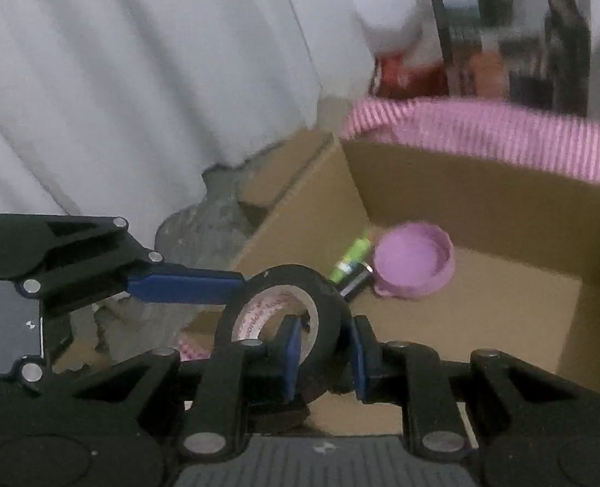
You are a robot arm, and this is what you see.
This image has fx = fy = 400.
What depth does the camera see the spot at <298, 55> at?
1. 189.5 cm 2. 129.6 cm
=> 2
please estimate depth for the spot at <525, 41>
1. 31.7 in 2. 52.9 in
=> 1
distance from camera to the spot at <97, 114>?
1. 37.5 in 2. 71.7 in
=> 1
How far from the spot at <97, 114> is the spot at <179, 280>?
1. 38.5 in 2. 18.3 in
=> 1
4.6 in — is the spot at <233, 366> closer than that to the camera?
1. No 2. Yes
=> 2
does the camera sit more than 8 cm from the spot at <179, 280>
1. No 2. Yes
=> 2
